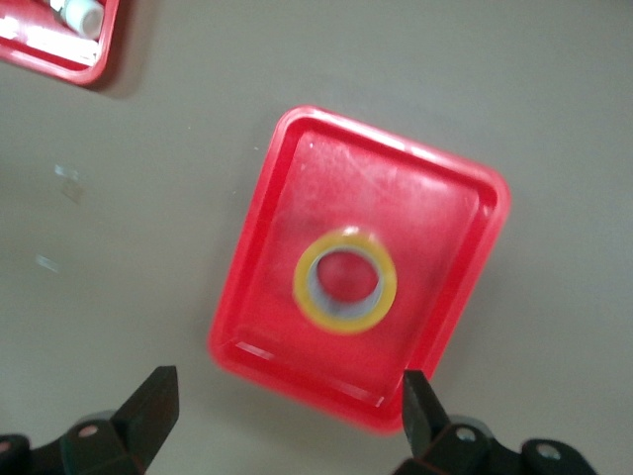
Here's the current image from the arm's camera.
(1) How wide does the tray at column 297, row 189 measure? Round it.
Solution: about 0.26 metres
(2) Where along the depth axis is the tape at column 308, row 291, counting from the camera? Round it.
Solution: about 0.46 metres
